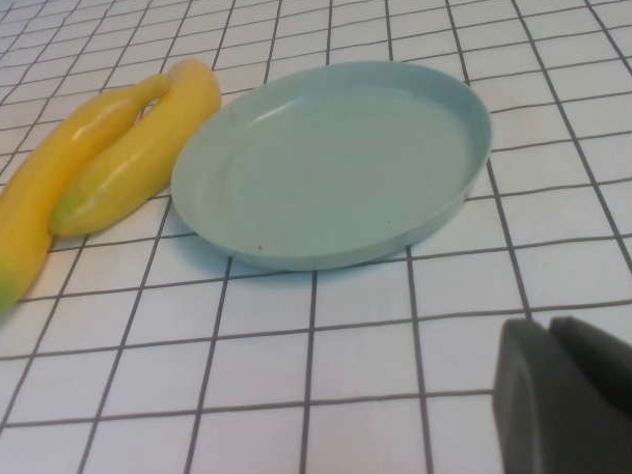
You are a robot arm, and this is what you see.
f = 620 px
Q: So how far away from us is the spot at (268, 262) in this picture (mm)? No need to be exact. Spell it out.
A: three hundred sixteen millimetres
Q: What distance is there between the spot at (435, 61) and the spot at (77, 183) (mm)? No need to be exact. Spell it out.
A: two hundred fifty-nine millimetres
Q: How far away from the viewer does the spot at (381, 421) sit (mm)? No need to be exact. Spell it out.
A: two hundred fifty-three millimetres
Q: Distance of the spot at (381, 421) relative to the spot at (268, 262) (mm)? No need to be exact. Spell it out.
A: one hundred two millimetres
Q: How much distance separates the camera from the spot at (23, 430) (mm)? No need to be exact. Spell it out.
A: two hundred eighty-one millimetres
Q: Does the spot at (435, 61) appear closer to the camera than the spot at (77, 183) in this picture? (yes/no)
A: no
Q: Which is nearer to the camera, would you say: the spot at (435, 45) or the spot at (61, 323)?
A: the spot at (61, 323)
